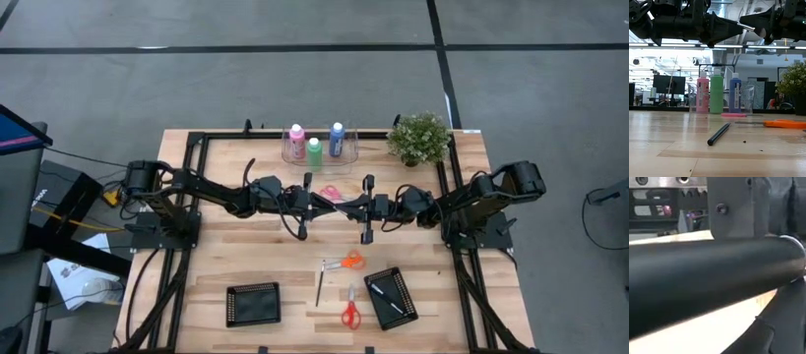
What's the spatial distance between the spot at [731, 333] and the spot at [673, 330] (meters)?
approx. 0.078 m
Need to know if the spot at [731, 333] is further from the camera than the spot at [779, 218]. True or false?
true
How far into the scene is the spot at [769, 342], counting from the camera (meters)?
approx. 0.064 m
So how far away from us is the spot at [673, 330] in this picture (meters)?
approx. 0.456 m
